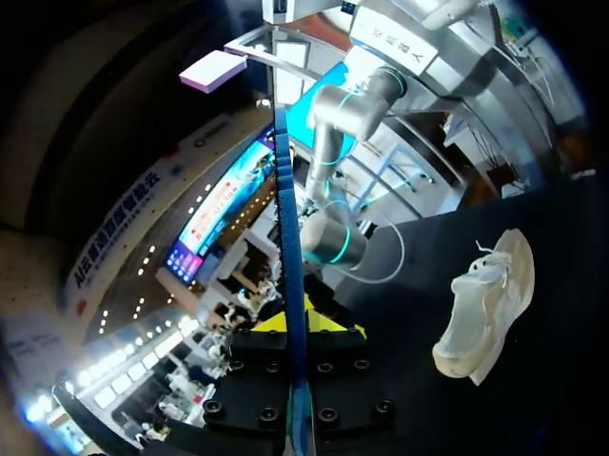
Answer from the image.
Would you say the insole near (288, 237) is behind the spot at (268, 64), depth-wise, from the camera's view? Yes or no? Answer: No
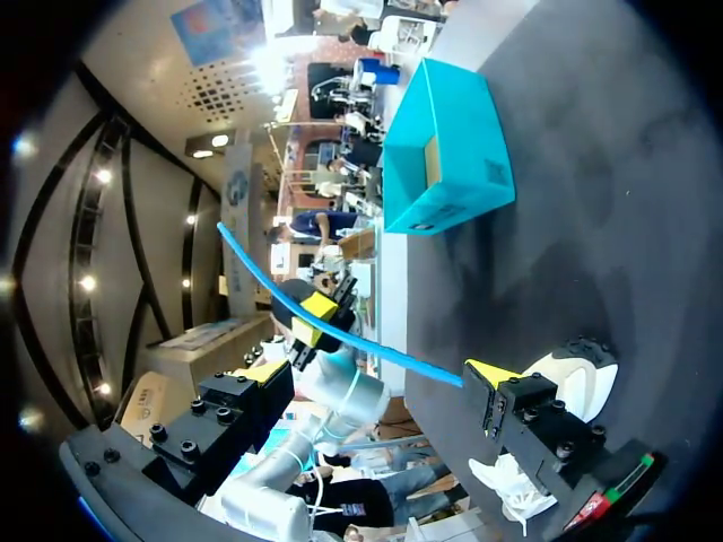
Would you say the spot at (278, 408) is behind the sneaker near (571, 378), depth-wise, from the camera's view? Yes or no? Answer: No
